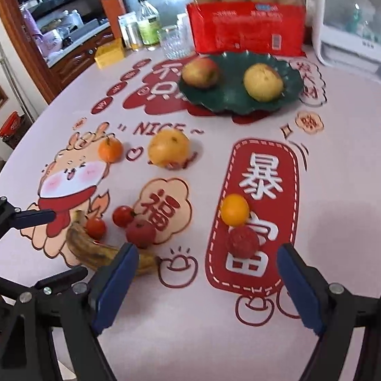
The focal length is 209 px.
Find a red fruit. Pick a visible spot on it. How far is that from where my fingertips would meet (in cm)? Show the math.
Where the fingertips would meet: pixel (209, 246), depth ≈ 12.9 cm
Red fruit: pixel (242, 241), depth ≈ 20.1 cm
Forward = object depth - fingertip depth = 20.1 - 12.9 = 7.2 cm
Right of the fingertips ≈ 3.4 cm
Down from the fingertips ≈ 1.5 cm
Distance = √(forward² + right² + down²) = √(7.2² + 3.4² + 1.5²) = 8.1 cm
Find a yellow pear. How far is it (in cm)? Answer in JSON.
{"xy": [262, 81], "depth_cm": 29.1}
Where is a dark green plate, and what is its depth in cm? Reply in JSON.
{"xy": [233, 104], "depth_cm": 33.3}
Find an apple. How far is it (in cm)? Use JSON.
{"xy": [201, 72], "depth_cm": 32.5}
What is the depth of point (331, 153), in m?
0.27
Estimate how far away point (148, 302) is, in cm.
19.7
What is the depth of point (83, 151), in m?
0.34
